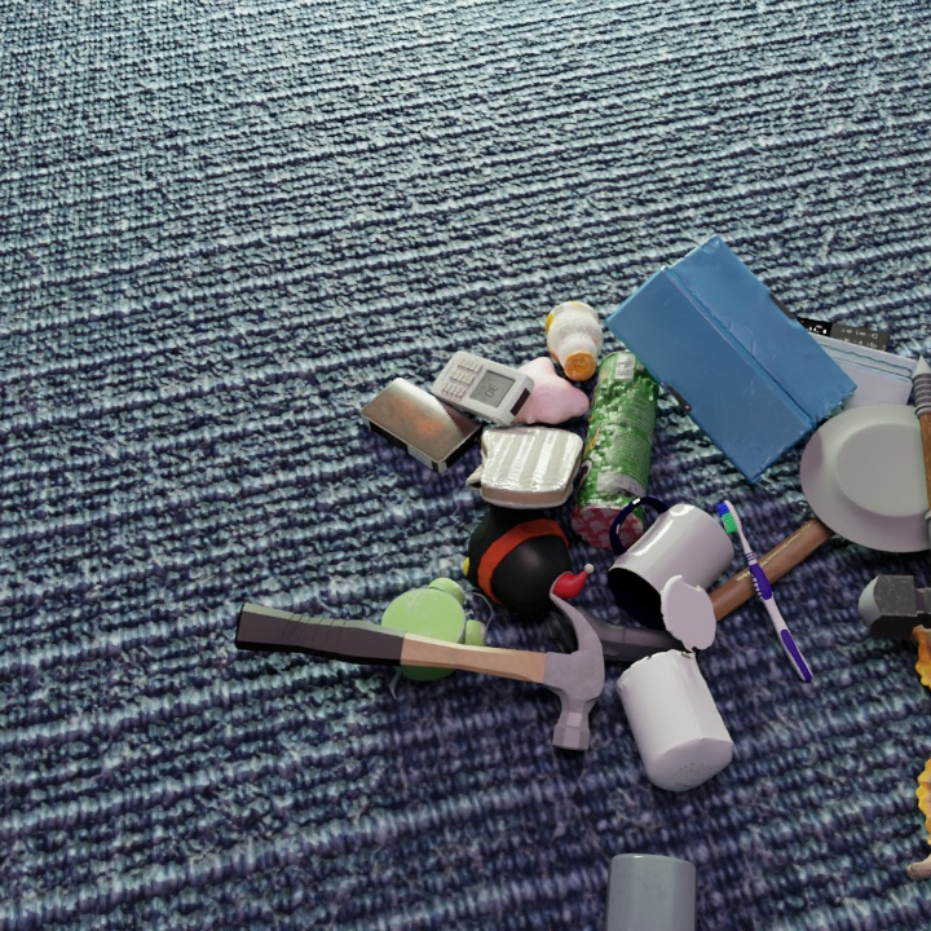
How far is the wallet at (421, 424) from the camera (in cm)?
129.8
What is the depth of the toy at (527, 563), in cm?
112.3
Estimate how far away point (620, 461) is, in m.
1.194
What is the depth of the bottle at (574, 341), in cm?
132.3
